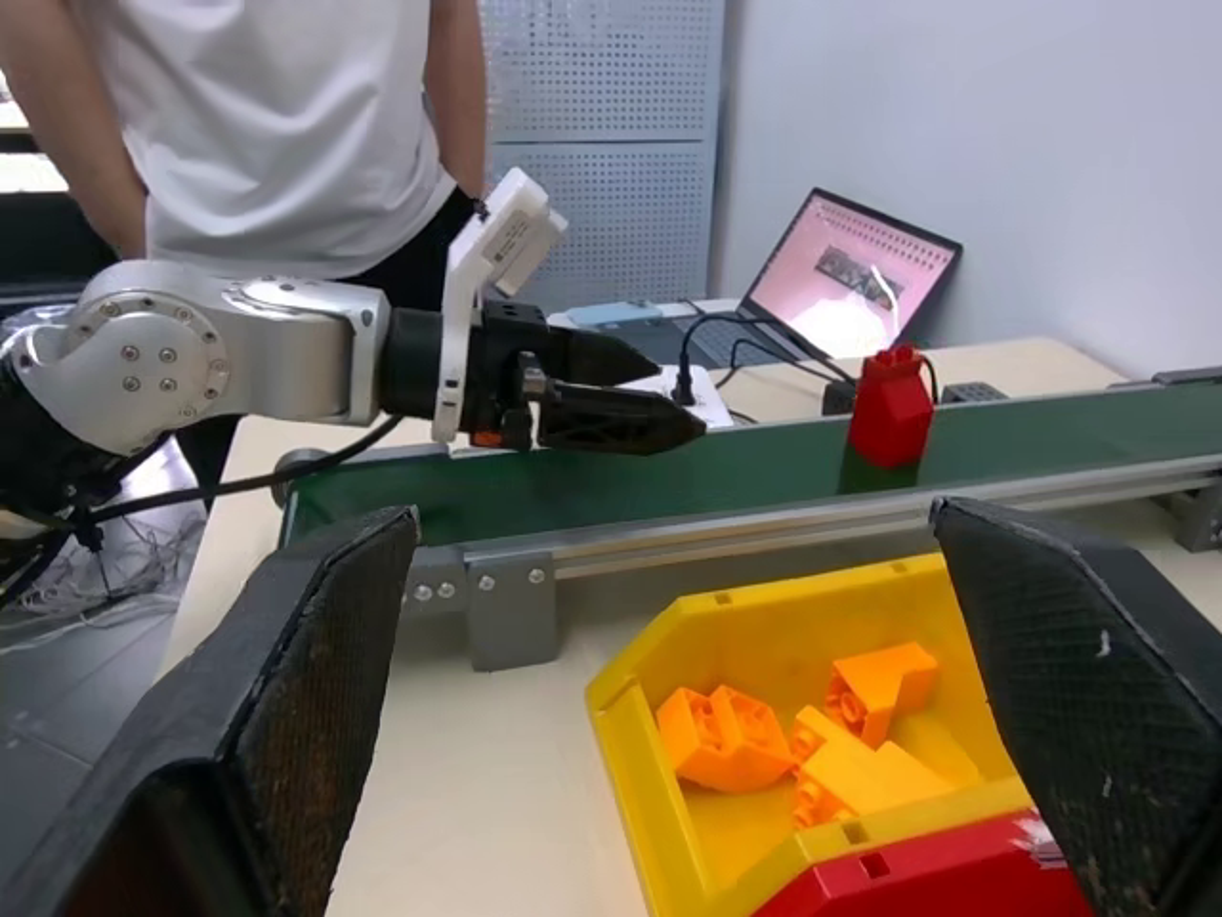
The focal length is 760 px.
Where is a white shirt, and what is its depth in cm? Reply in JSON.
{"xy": [277, 128], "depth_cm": 76.5}
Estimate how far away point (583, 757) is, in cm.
33.2
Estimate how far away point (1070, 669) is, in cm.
7.4
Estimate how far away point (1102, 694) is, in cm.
7.0
